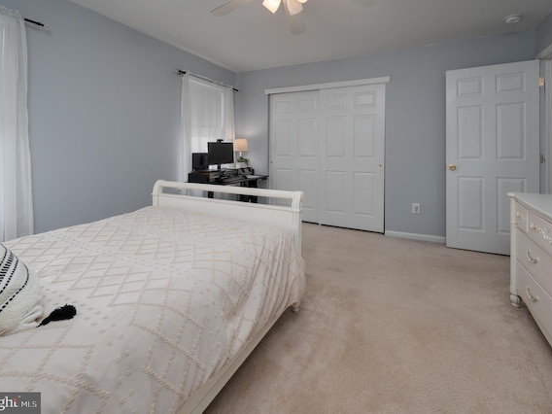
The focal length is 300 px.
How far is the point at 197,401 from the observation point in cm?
112

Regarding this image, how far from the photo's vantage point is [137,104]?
3.51 m

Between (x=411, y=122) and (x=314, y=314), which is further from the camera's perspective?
(x=411, y=122)

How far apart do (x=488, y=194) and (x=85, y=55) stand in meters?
4.46

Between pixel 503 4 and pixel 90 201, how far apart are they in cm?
442

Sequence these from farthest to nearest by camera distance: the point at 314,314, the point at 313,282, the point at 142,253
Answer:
1. the point at 313,282
2. the point at 314,314
3. the point at 142,253

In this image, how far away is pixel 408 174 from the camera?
4006 millimetres

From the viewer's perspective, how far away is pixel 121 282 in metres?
1.11

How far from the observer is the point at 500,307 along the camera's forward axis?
82.2 inches

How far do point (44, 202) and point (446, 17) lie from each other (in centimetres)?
427

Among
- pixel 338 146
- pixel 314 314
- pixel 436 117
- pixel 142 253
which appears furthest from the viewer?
pixel 338 146

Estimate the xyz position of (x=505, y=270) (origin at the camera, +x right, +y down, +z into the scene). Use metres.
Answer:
(2.18, 0.60, 2.78)

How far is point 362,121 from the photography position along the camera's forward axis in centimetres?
425

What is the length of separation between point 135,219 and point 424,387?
1.96 m

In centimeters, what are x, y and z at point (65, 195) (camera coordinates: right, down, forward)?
(-197, -11, 290)

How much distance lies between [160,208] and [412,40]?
3.48 meters

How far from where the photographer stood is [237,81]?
514cm

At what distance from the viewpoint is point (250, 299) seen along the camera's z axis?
4.64 feet

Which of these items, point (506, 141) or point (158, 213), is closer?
point (158, 213)

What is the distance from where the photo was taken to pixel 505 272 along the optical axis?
2.74 m

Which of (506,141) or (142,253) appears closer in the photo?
(142,253)

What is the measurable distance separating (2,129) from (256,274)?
244 cm

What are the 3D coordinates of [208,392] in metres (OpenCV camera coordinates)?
(-0.26, 0.72, 1.18)
